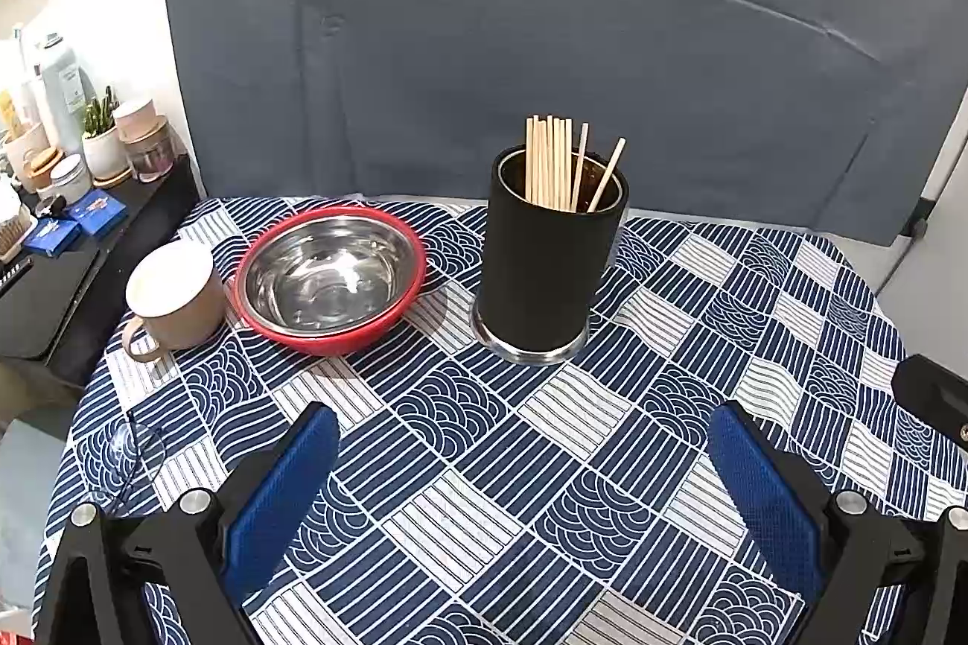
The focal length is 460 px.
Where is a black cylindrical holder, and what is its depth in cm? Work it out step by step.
Pixel: (545, 260)
Edges: (483, 247), (605, 265)
Size in pixels = √((605 − 483)² + (265 − 247)²) = 123 px
Actual size ≈ 9.9 cm
Distance = focal length × actual size ÷ size in pixels = 460 × 9.9 ÷ 123 = 37.0 cm
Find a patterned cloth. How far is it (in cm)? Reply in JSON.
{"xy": [524, 566], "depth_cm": 27.8}
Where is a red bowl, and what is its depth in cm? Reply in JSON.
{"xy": [330, 344], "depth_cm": 33.3}
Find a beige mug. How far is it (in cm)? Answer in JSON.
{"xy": [173, 290], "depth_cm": 32.8}
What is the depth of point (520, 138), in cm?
52.1
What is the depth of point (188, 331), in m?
0.34
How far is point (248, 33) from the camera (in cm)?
39.3
